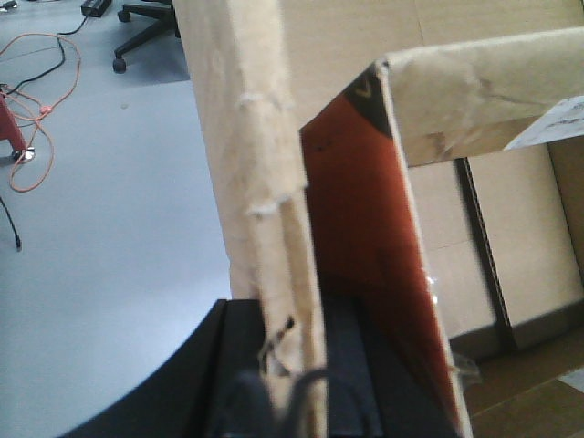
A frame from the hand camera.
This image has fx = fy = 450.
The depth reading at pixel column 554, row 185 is three hundred twenty-one millimetres.
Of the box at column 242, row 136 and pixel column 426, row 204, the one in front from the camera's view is the box at column 242, row 136.
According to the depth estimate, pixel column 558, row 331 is three hundred thirteen millimetres from the camera.
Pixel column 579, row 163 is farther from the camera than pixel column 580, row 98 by one hundred forty-three millimetres.
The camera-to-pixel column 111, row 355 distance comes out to one thousand twenty-seven millimetres.
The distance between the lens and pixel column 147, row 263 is one thousand sixty millimetres.
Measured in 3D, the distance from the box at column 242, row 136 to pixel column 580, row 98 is one hundred twenty-nine millimetres.
